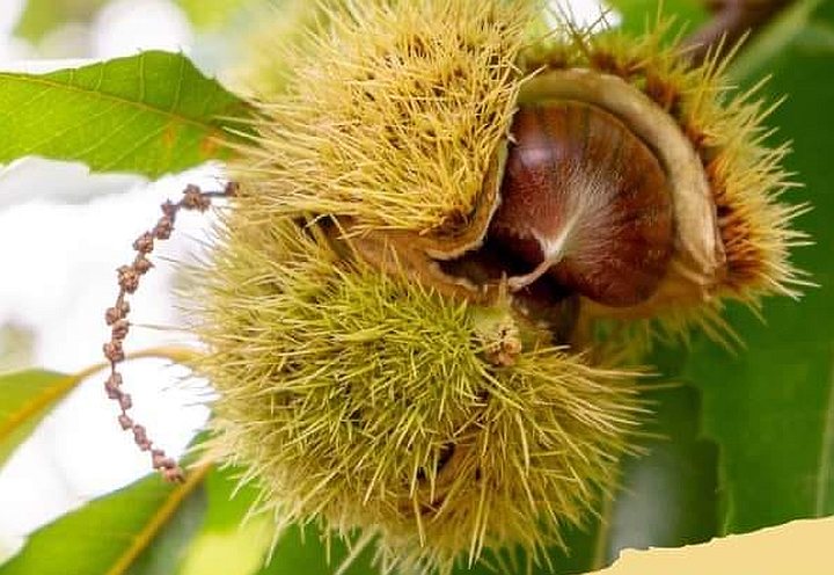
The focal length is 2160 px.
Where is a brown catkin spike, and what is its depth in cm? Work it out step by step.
Location: (123, 312)
Endpoints: (153, 467), (167, 201)
Size in the image = √((167 - 153)² + (467 - 201)²) = 266 px
Actual size ≈ 3.5 cm
Depth = focal length · actual size / size in the image = 2160 · 3.5 / 266 = 28.4 cm
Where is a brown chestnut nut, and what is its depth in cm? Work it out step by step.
Location: (584, 203)
Endpoints: (528, 106), (639, 300)
Size in the image = √((639 - 528)² + (300 - 106)²) = 224 px
Actual size ≈ 2.8 cm
Depth = focal length · actual size / size in the image = 2160 · 2.8 / 224 = 27.0 cm
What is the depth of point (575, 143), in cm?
27.4
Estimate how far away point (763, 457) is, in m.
0.307
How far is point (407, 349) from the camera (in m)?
0.259
